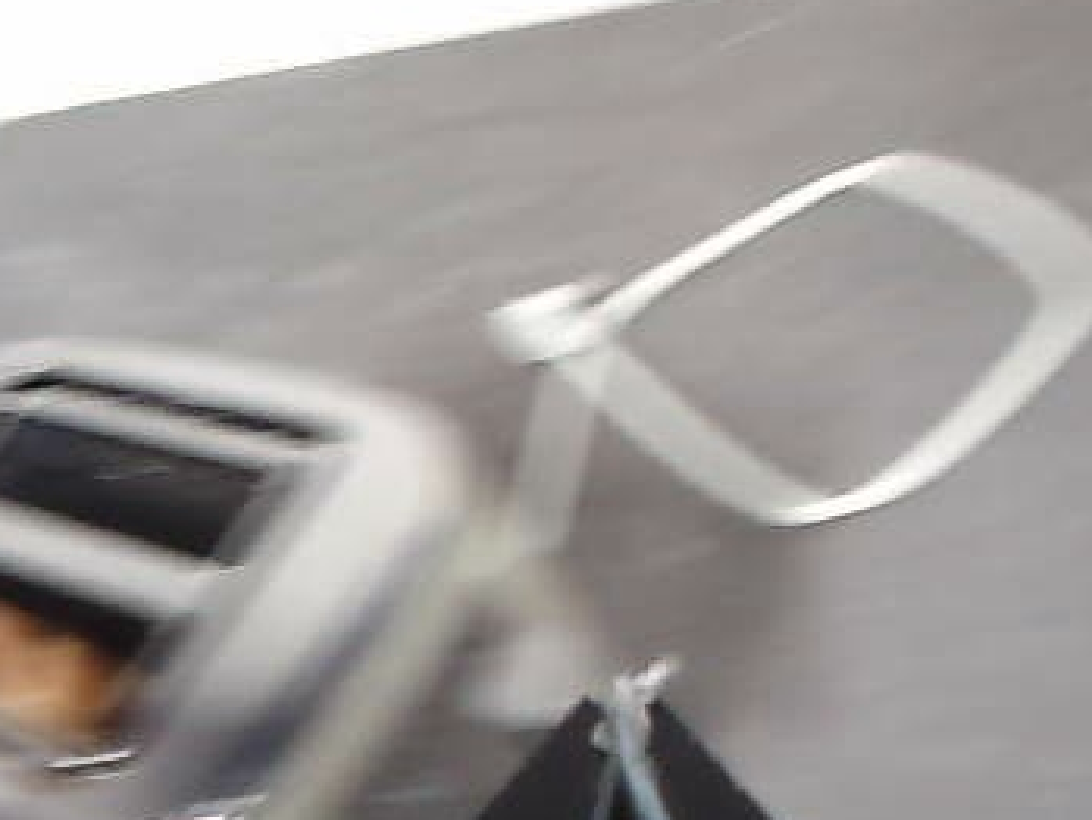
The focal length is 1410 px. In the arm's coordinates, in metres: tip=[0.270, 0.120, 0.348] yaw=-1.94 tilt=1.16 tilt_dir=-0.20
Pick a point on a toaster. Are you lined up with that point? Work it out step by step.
Toaster: pixel (123, 615)
Where the gripper would land if lowered straight down: below the image
Gap right in the image ≈ -0.209 m
Gap up in the image ≈ 0.165 m
Image right, in the arm's axes = (cos(yaw), sin(yaw)) = (cos(-1.94), sin(-1.94)) = (-0.361, -0.933)
Image up, in the arm's axes = (-sin(yaw), cos(yaw)) = (0.933, -0.361)
Move = gap right · image right + gap up · image up = -0.209 · (-0.361, -0.933) + 0.165 · (0.933, -0.361) = (0.229, 0.135) m
Target = tip + move = (0.270, 0.120) + (0.229, 0.135) = (0.499, 0.255) m
Distance to move = √(0.229² + 0.135²) = 0.266 m
Lined up (within 0.02 m)? 0.266 ≥ 0.02, so no
